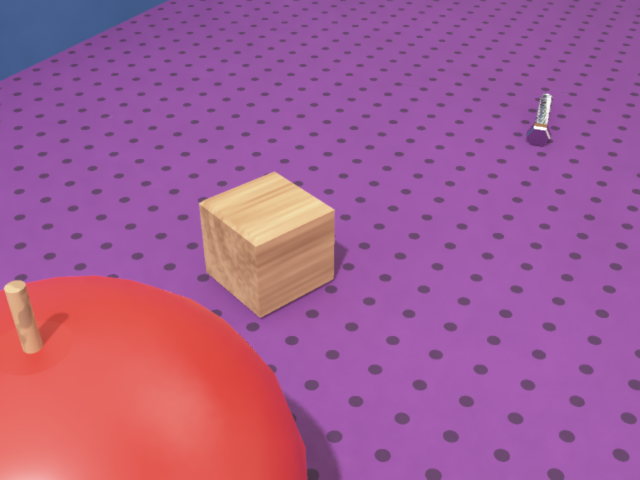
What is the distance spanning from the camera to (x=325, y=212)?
201 millimetres

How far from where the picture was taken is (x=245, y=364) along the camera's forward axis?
0.112 meters

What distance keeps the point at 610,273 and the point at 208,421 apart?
0.159 meters

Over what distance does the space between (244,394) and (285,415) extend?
0.42 inches

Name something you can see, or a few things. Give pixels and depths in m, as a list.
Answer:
- cube [268, 242]: 0.191 m

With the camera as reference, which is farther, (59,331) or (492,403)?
(492,403)

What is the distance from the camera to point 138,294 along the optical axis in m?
0.114

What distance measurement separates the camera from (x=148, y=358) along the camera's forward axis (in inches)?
3.93

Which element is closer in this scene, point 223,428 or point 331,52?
point 223,428

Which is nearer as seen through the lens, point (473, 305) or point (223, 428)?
point (223, 428)

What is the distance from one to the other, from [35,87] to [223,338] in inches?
10.01

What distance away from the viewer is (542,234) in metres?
0.237

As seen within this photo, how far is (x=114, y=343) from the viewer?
101 mm

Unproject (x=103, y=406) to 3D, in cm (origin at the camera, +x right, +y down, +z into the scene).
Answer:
(-2.7, 2.1, 9.3)

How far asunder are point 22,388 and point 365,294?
0.129 metres

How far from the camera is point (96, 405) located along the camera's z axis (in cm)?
9.3

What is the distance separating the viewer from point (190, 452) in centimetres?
9.4

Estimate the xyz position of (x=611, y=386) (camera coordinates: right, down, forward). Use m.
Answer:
(0.071, 0.036, 0.184)
